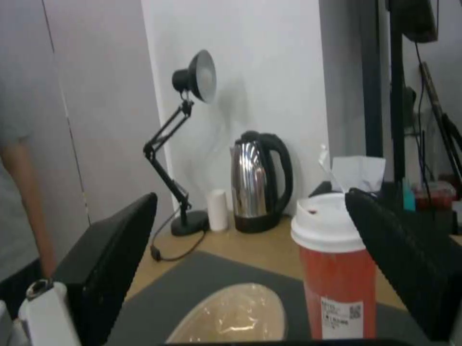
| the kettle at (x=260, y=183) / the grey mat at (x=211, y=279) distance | 27 centimeters. |
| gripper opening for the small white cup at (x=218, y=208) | 7 centimeters. |
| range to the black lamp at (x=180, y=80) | 74 centimeters. |
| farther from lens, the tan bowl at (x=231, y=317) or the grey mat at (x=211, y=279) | The grey mat. |
